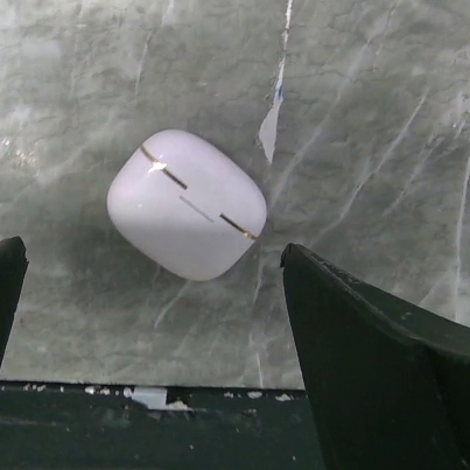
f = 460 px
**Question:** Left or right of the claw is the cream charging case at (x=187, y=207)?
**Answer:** right

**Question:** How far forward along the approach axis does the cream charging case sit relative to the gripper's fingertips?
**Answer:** 0.6 inches

